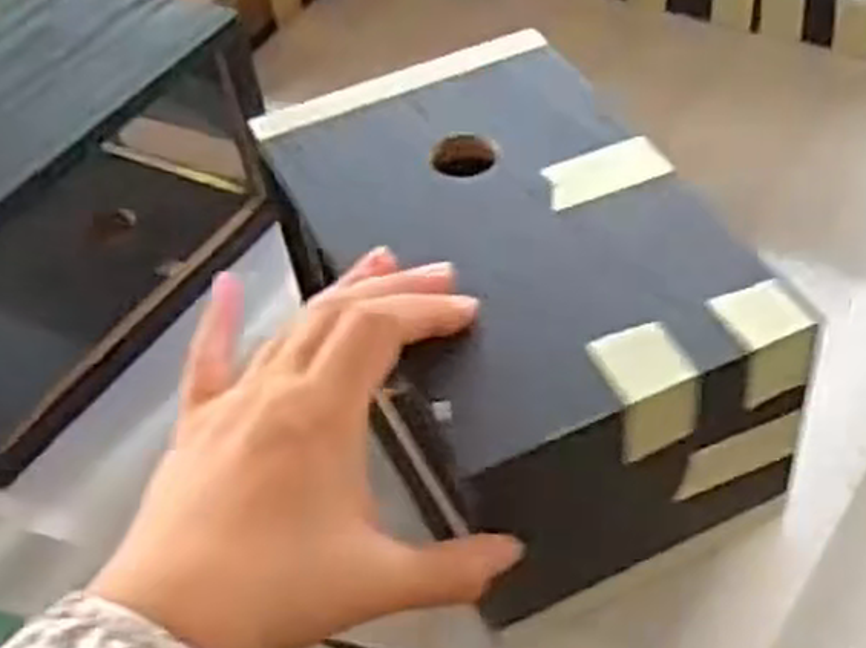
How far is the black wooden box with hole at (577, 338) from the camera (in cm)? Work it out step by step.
Edge pixels: (441, 56), (686, 545)
Real span ~ 21.9 cm
Span in pixels = sqrt((686 - 441)**2 + (545 - 56)**2) = 547 px
Focal length ~ 1140 px
Depth = focal length * real span / span in pixels = 1140 * 21.9 / 547 = 45.6 cm
